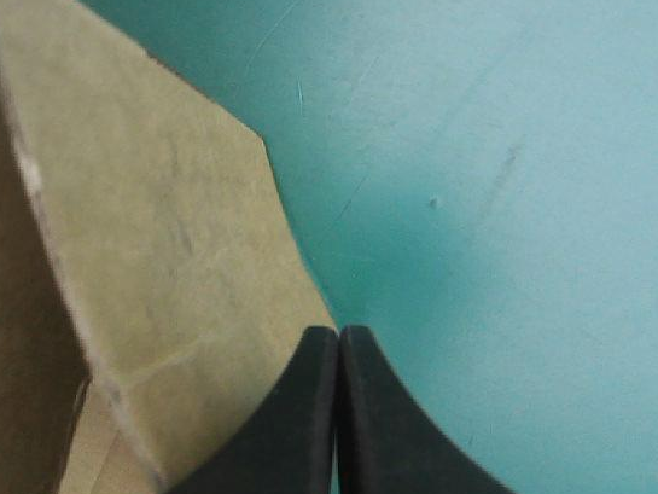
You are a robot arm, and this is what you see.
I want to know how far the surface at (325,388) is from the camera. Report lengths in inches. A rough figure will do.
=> 4 inches
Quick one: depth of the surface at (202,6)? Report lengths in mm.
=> 266 millimetres
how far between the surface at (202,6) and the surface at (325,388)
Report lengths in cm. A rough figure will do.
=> 22 centimetres
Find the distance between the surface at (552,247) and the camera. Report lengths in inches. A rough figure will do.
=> 10 inches
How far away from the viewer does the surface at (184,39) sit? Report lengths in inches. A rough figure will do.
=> 11 inches
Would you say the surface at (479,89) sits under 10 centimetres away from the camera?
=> no
